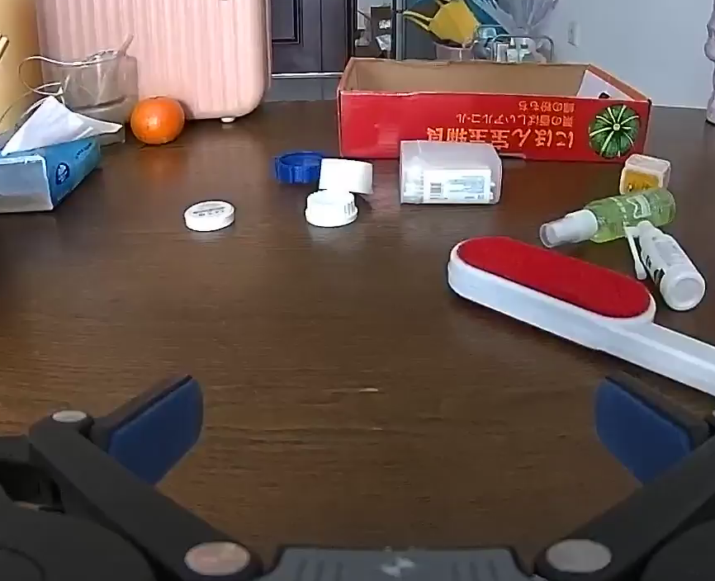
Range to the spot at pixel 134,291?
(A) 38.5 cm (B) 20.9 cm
A
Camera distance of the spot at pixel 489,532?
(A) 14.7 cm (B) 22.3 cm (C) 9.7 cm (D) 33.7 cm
B
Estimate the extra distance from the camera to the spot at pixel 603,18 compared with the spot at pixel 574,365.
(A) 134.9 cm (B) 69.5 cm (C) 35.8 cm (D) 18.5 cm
A
